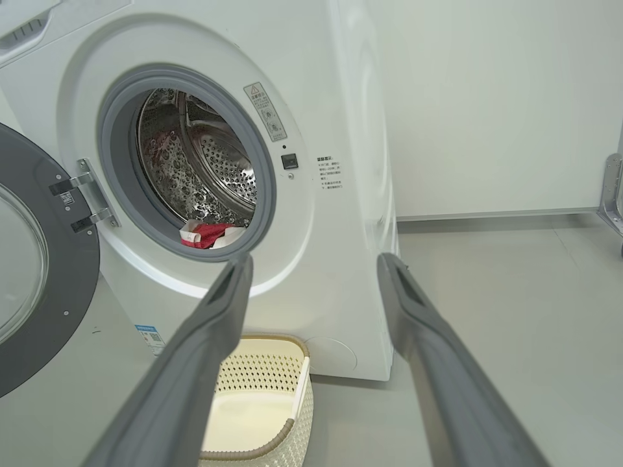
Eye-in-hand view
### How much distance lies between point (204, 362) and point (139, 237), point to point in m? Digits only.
0.549

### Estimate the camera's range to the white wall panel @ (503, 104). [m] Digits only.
0.763

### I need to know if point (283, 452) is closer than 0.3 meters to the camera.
No

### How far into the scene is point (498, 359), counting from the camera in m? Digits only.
0.567

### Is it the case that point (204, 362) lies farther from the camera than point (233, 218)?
No

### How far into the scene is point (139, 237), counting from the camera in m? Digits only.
0.541

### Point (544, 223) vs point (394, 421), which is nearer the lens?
point (394, 421)

